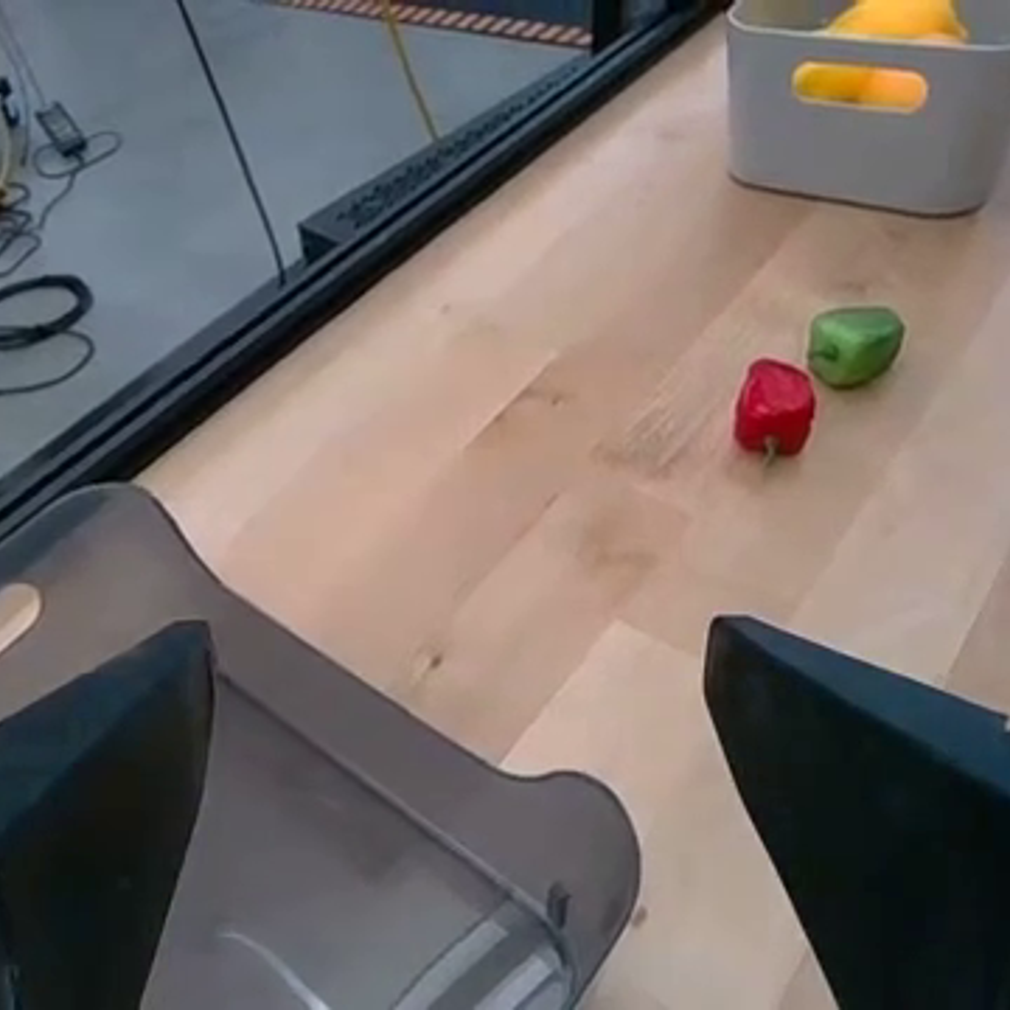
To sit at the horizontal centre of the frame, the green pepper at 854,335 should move left.
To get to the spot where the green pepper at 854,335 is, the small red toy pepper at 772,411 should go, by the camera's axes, 0.041 m to the right, 0.032 m up and 0.019 m forward.
